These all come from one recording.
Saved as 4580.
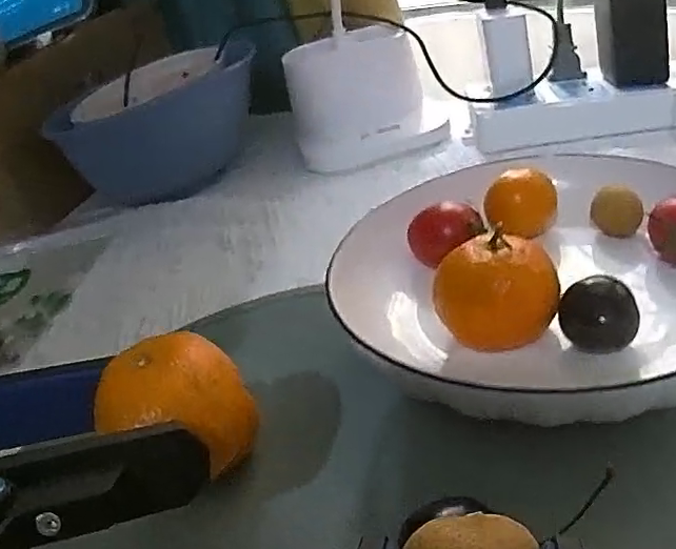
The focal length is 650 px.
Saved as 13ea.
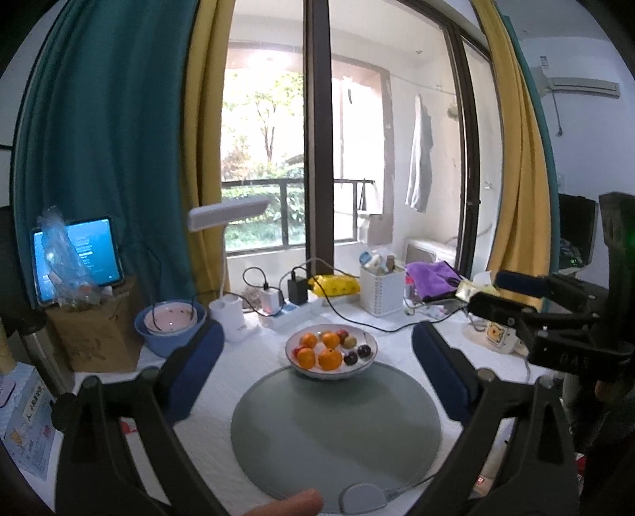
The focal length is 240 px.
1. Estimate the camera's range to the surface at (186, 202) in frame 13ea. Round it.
Its depth is about 18in.
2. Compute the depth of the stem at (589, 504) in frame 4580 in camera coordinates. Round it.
About 6in.
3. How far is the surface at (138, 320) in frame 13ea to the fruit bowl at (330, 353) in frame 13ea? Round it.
It's about 16in.
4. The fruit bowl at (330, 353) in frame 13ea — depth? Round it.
That's 16in.
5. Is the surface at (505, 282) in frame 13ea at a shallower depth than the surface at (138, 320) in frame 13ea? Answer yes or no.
Yes.
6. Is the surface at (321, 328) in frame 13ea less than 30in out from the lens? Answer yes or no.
Yes.
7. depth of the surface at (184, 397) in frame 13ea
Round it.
It's roughly 3in from the lens.
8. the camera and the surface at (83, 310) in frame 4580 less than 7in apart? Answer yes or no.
No.
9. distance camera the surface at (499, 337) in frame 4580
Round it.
Maybe 8in.
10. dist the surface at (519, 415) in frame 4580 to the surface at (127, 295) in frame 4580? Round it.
I get 10in.
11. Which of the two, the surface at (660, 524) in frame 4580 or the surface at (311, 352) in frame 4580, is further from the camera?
The surface at (311, 352) in frame 4580 is farther.
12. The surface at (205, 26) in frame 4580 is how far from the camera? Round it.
22in, roughly.
